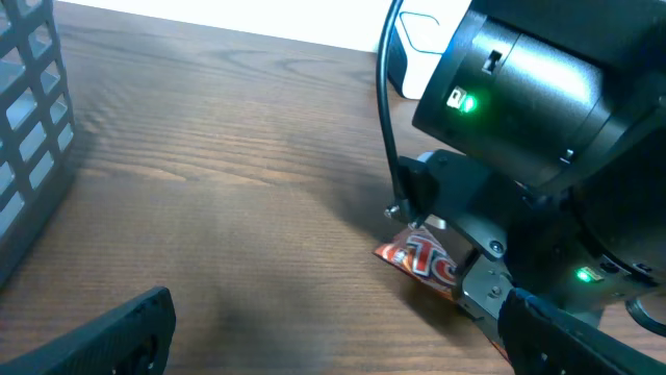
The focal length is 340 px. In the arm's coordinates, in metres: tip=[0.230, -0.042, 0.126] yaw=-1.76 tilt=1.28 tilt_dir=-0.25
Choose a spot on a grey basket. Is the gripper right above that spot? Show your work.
Grey basket: at (35, 102)
Spot straight below the gripper: below the picture
Error right in the picture ≈ -0.168 m
Error up in the picture ≈ 0.127 m
Picture right, in the arm's axes = (cos(yaw), sin(yaw)) = (cos(-1.76), sin(-1.76)) = (-0.188, -0.982)
Picture up, in the arm's axes = (-sin(yaw), cos(yaw)) = (0.982, -0.188)
Move = error right × picture right + error up × picture up = -0.168 × (-0.188, -0.982) + 0.127 × (0.982, -0.188) = (0.156, 0.141) m
Target = tip + move = (0.230, -0.042) + (0.156, 0.141) = (0.386, 0.099) m
Distance to move = √(0.156² + 0.141²) = 0.210 m
Lined up (within 0.02 m)? 0.210 ≥ 0.02, so no
